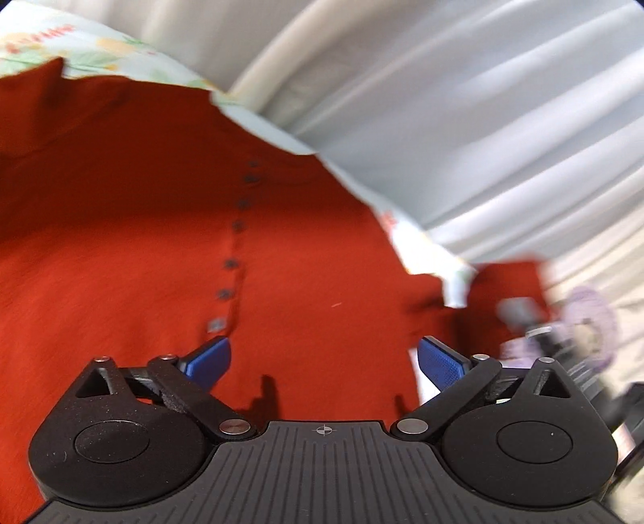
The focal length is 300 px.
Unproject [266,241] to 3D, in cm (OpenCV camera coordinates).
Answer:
(-5.1, -2.2, 27.3)

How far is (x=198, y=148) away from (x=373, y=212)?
10.20 inches

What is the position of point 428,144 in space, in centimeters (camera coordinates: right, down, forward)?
(17.9, -20.3, 45.5)

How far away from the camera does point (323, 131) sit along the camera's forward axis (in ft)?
1.50

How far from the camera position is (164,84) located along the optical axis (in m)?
0.27

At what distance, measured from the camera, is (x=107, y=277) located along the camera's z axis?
6.25 inches

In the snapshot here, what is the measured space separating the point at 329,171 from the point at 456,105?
23.3 centimetres

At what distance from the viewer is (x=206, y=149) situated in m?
0.27

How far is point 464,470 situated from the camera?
4.3 cm

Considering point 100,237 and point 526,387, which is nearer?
point 526,387

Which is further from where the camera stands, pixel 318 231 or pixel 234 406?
pixel 318 231

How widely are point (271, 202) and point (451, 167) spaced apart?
35.6cm

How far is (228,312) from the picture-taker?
211 millimetres

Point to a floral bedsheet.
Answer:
[93,53]

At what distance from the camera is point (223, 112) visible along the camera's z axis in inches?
12.41

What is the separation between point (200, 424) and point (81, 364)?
125 millimetres

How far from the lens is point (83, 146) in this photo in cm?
17.4
